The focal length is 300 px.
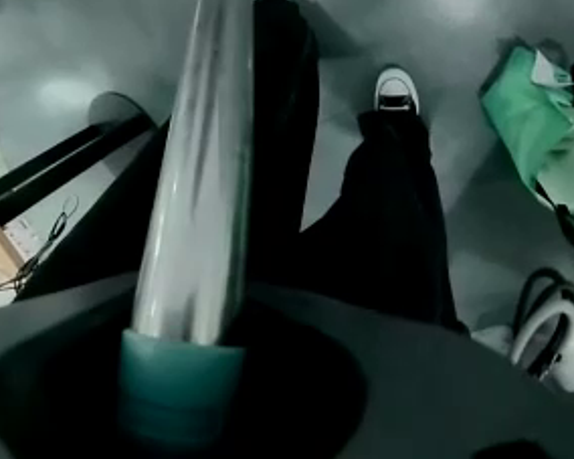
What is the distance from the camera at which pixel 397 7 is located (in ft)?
1.977

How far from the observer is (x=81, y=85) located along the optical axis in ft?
3.779

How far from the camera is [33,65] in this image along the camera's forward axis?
1191 mm

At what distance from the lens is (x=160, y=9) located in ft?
2.469

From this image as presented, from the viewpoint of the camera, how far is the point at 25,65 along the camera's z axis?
4.023ft

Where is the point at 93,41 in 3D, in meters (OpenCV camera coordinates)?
(-0.791, -0.761, 0.931)

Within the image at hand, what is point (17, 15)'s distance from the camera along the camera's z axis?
3.109 feet

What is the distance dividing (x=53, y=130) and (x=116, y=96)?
915 mm

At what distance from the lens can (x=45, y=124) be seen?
61.55 inches

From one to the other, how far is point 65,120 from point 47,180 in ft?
3.099

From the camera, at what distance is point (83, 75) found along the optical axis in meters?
1.095

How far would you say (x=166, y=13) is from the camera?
0.762m

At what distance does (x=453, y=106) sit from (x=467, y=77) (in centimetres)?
7.9

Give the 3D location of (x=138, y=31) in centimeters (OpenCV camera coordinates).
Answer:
(-51.0, -69.5, 84.0)

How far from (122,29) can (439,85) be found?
3.548 feet

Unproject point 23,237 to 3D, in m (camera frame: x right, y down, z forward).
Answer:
(-4.464, 0.499, 4.218)
